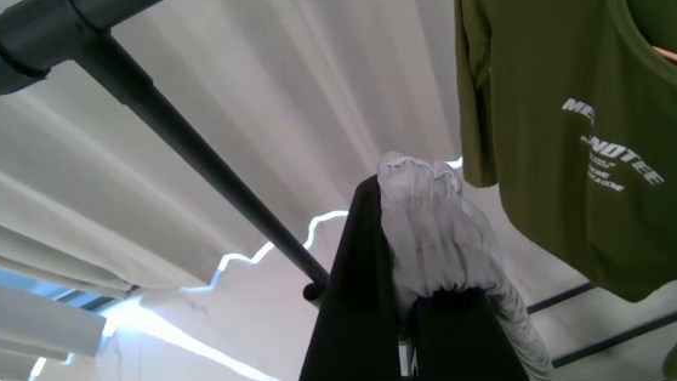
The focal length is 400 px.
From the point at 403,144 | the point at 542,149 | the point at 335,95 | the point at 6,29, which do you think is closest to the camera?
the point at 6,29

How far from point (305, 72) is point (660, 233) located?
81.8 cm

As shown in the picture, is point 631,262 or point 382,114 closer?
point 631,262

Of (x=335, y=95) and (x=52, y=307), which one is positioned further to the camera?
(x=52, y=307)

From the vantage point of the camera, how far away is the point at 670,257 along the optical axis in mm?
461

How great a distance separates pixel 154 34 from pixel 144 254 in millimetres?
757

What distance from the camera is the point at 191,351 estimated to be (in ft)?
4.617

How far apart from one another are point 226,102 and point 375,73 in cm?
40.1

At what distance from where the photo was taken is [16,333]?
132.0cm

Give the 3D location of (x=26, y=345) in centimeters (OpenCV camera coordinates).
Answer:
(-111.4, 55.3, 142.9)

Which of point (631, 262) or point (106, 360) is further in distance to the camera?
point (106, 360)

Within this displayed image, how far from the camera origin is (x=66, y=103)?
2.941 ft

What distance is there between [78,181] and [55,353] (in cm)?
87.5

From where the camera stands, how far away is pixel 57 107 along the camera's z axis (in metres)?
0.894

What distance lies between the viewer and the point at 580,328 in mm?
1007

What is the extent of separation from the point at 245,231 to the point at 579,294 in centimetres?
106.4

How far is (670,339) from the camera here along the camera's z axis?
91.8cm

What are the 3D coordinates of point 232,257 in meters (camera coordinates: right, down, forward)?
(-0.410, 0.264, 1.552)

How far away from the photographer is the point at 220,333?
1.409 meters

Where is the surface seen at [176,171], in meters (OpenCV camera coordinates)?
(-0.454, -0.052, 1.132)

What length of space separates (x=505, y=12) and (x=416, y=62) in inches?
28.37

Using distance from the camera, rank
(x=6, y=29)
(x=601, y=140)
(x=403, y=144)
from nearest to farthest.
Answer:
(x=6, y=29), (x=601, y=140), (x=403, y=144)

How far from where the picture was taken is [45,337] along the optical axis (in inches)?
54.89
